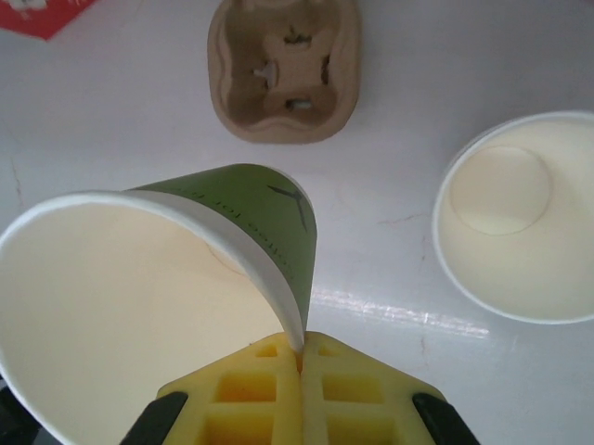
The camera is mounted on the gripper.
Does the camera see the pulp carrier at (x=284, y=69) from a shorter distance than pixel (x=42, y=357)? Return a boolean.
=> false
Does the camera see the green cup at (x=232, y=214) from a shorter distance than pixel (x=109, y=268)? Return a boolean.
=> true
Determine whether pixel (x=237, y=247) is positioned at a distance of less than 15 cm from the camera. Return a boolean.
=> true
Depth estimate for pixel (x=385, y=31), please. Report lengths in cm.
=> about 26.6 cm
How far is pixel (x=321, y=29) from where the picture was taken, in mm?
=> about 261 mm
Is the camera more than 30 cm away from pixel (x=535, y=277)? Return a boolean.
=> false
